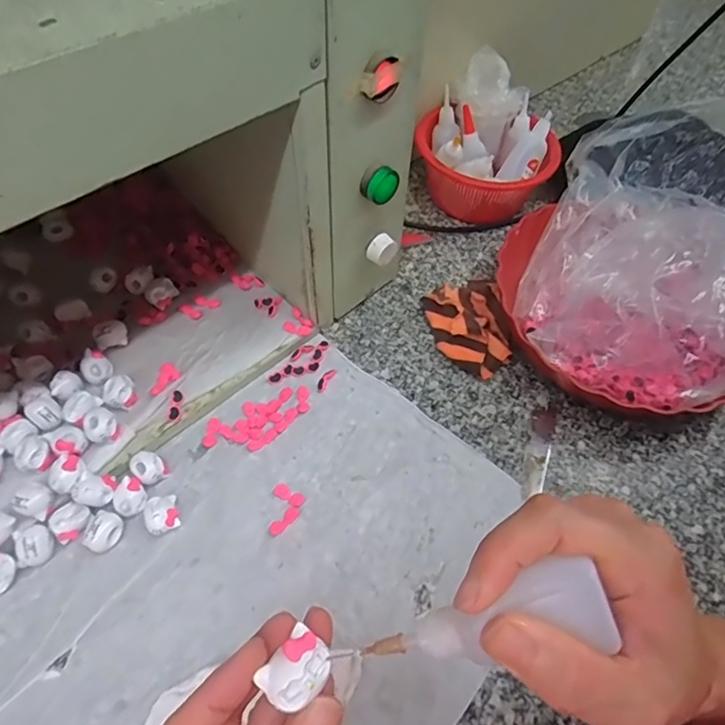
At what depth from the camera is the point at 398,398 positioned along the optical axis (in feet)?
1.516

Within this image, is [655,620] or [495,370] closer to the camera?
[655,620]

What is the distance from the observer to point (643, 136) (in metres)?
0.542

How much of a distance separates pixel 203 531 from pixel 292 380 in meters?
0.139

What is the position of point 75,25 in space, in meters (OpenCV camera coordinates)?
(-0.116, -0.136, 0.223)

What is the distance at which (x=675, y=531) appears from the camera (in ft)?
1.344

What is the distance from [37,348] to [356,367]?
26.0 cm

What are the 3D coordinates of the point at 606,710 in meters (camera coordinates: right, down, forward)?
(0.074, 0.105, 0.161)

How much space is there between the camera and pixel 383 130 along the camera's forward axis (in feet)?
1.245

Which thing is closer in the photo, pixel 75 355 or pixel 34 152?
pixel 34 152

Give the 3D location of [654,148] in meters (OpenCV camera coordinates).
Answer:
(0.305, -0.223, 0.546)

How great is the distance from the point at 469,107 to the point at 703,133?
9.43 inches

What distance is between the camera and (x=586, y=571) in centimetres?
17.3

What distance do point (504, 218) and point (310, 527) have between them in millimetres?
386

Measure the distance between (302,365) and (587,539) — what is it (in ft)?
1.110

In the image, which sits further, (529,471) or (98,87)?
(529,471)

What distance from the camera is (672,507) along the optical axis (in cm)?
41.9

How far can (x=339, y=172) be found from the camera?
0.375 metres

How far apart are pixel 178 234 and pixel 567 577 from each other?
1.527ft

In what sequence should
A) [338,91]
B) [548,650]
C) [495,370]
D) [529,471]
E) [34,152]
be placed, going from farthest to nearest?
[495,370], [529,471], [338,91], [34,152], [548,650]

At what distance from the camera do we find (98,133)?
23.9 centimetres

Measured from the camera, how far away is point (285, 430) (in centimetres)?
44.5

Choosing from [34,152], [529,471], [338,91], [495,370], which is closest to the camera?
[34,152]
